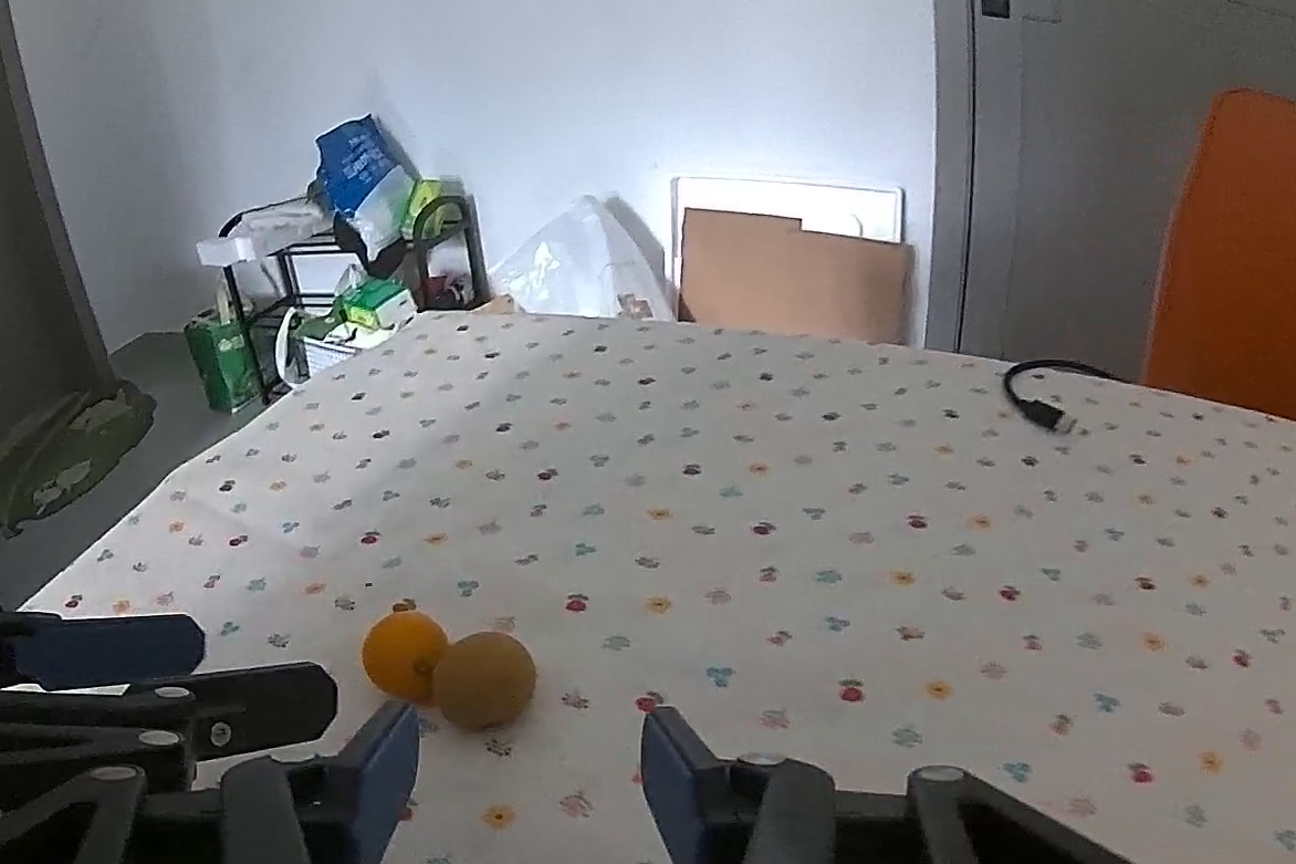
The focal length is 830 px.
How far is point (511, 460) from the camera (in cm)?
33.6
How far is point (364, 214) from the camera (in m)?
1.659
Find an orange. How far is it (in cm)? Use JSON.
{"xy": [403, 649], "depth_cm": 22.5}
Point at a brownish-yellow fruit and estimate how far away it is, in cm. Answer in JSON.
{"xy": [482, 679], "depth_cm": 21.4}
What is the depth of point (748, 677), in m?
0.225
